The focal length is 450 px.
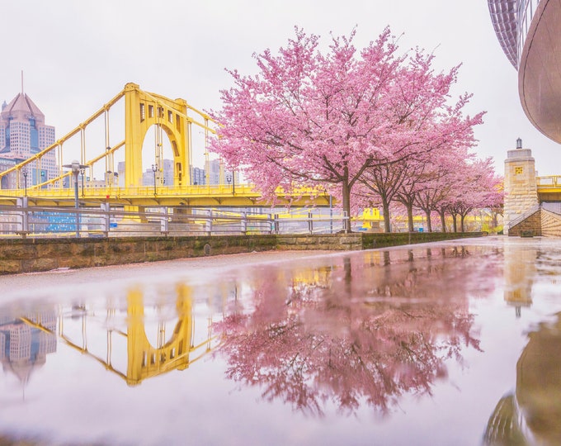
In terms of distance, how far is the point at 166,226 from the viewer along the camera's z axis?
12.7m

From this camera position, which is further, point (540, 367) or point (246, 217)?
point (246, 217)

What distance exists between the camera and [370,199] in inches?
1053

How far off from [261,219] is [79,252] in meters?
8.05

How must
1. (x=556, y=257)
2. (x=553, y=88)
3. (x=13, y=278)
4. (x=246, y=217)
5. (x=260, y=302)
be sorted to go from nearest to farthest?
(x=260, y=302) → (x=13, y=278) → (x=556, y=257) → (x=246, y=217) → (x=553, y=88)

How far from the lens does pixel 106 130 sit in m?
64.5

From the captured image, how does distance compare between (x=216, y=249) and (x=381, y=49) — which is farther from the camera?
(x=381, y=49)

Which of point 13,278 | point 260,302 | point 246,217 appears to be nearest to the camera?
point 260,302

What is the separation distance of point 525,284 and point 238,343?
13.7 feet

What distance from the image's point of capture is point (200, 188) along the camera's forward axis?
145ft

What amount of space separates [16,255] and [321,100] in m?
11.6

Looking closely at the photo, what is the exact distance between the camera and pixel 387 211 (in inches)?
821

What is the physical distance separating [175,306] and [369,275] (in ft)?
11.2

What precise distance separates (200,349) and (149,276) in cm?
487

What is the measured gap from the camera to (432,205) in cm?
3288

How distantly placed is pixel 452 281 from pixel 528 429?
4601 millimetres

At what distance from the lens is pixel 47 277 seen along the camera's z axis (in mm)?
7688

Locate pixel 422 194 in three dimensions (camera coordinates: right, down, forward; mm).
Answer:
(10328, -2066, 32500)

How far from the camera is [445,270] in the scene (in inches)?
294

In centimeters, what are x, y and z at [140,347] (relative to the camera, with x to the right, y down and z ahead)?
(-93, 82, 297)

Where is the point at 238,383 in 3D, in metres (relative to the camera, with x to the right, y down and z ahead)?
(-0.21, 0.80, 2.22)

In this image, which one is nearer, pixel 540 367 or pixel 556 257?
pixel 540 367

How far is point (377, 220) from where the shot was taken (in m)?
50.2
